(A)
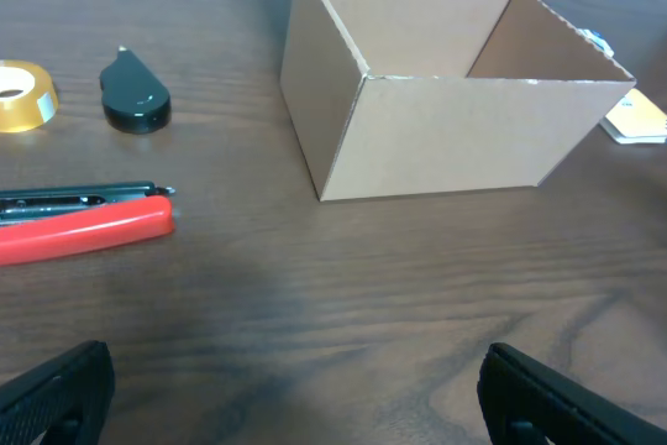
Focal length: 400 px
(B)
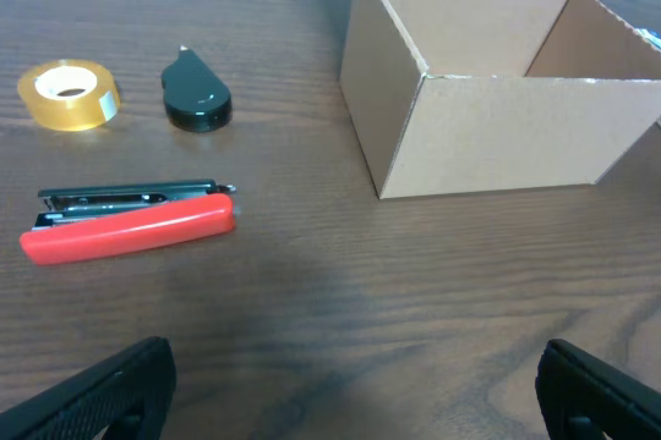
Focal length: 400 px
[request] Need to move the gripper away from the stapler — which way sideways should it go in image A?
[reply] Right
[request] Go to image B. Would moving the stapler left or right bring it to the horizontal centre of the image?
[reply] Right
